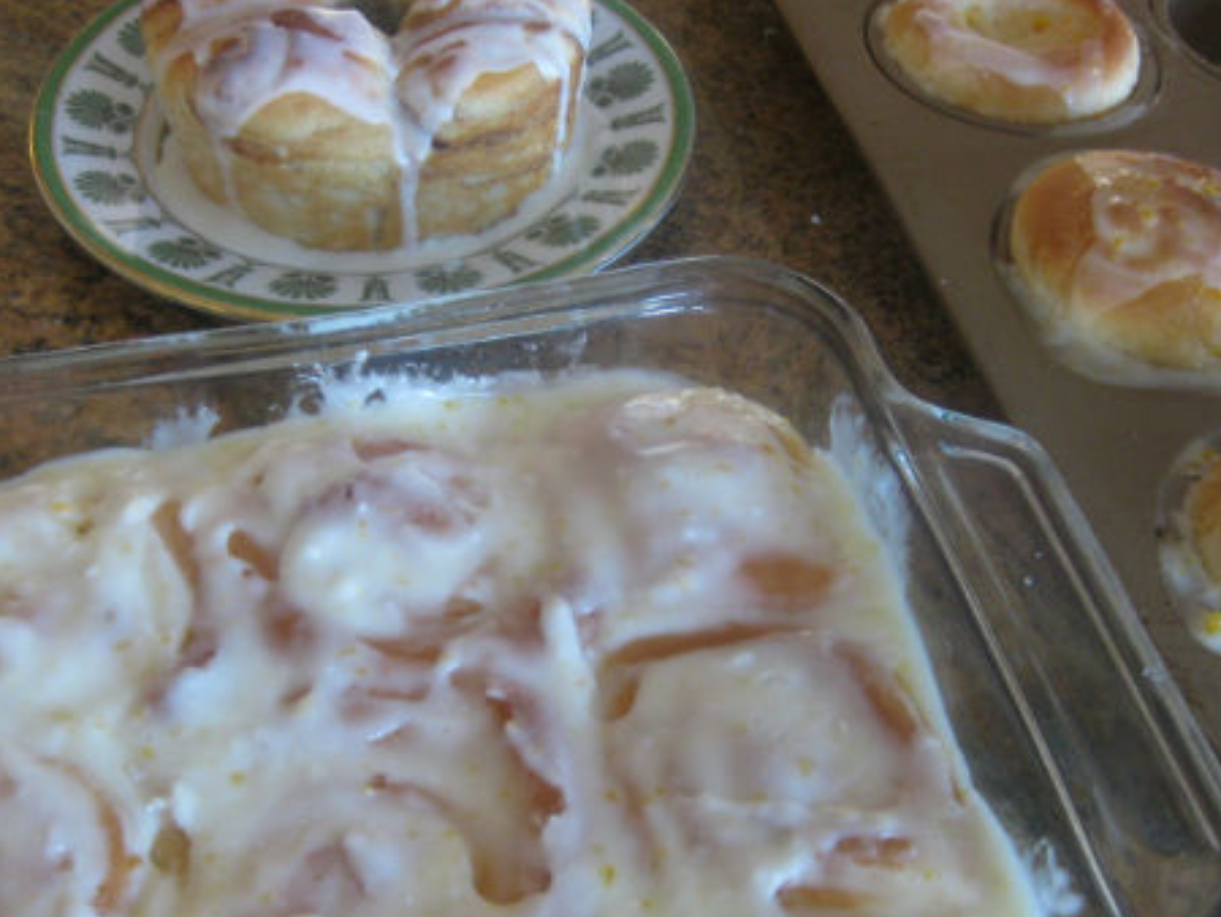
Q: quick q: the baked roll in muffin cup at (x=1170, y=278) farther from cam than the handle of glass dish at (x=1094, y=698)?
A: Yes
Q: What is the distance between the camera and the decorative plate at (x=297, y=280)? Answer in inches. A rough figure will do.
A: 19 in
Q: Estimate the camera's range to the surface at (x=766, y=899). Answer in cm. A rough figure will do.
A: 36 cm
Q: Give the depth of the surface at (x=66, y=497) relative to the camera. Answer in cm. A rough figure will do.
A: 40 cm
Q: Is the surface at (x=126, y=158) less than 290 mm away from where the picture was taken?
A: No
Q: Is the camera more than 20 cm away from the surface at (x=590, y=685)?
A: Yes
